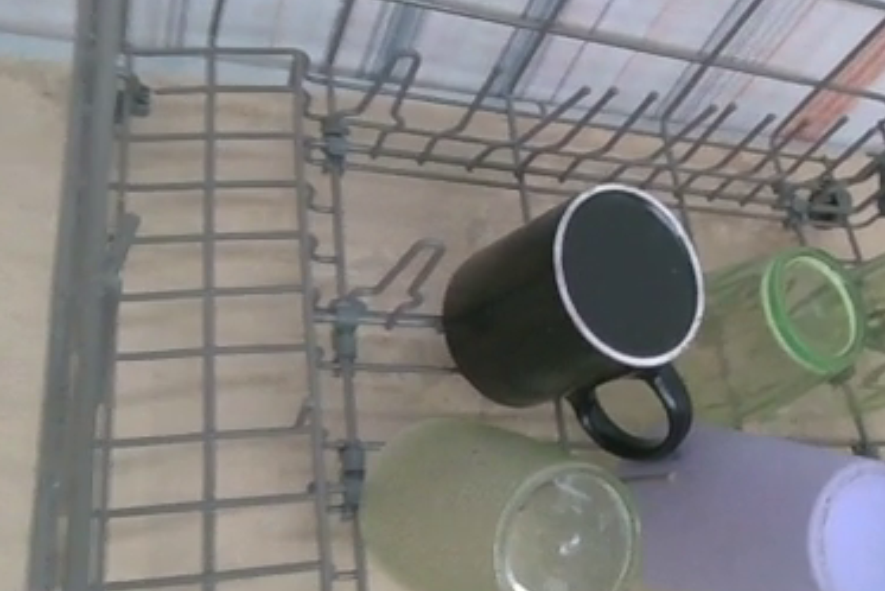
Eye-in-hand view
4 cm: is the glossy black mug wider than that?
Yes.
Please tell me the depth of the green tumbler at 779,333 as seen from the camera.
About 42.4 cm.
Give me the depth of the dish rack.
About 49.3 cm.
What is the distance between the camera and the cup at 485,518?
About 31.3 cm.
